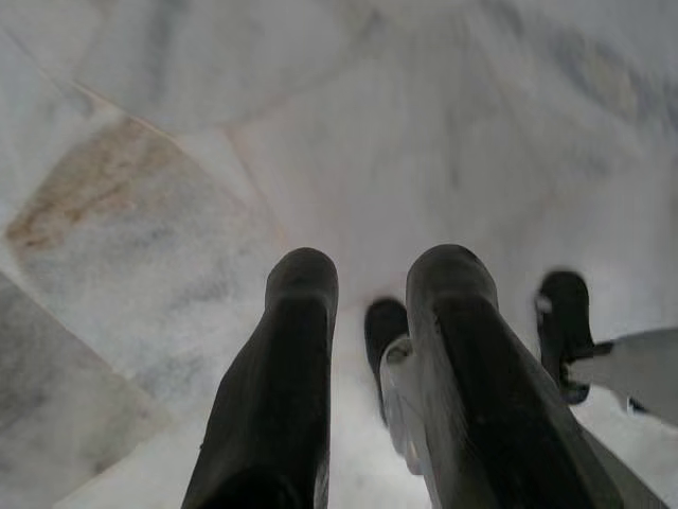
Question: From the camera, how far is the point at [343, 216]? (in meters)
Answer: 0.609 metres.

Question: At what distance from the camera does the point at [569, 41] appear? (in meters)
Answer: 0.598 metres.

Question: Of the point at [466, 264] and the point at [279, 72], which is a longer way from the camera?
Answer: The point at [279, 72].

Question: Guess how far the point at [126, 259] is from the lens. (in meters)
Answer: 0.606 metres.

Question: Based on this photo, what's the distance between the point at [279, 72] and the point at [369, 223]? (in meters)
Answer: 0.246 metres.

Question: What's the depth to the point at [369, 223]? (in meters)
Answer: 0.609 metres.

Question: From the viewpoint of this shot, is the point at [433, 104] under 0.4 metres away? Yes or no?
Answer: No.

